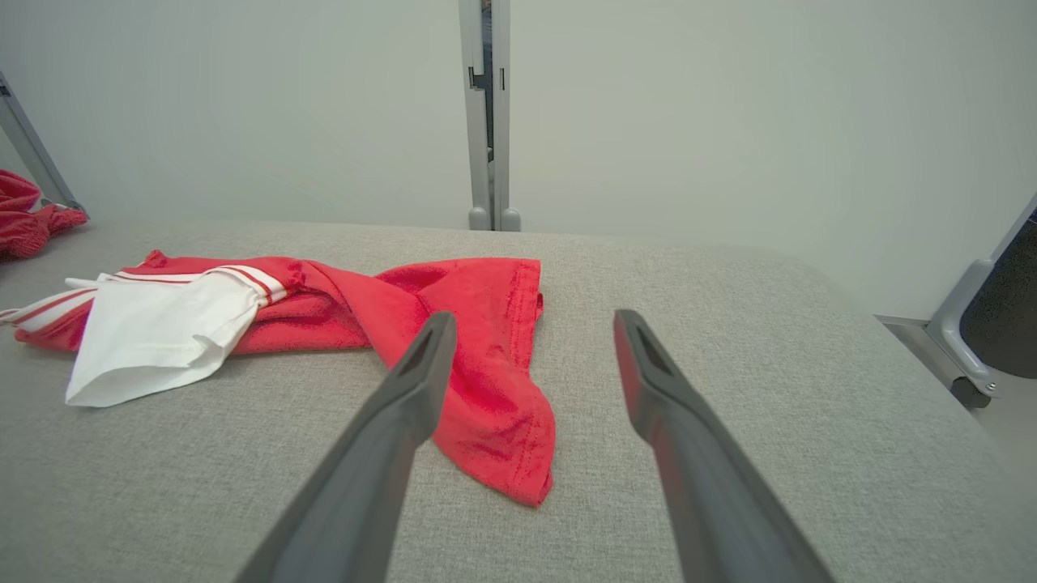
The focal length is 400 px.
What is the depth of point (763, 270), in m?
0.433
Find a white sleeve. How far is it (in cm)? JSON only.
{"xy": [164, 330], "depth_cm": 27.6}
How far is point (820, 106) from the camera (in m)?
0.668
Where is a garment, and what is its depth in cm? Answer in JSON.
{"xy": [329, 308], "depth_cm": 30.3}
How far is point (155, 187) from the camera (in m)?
0.892
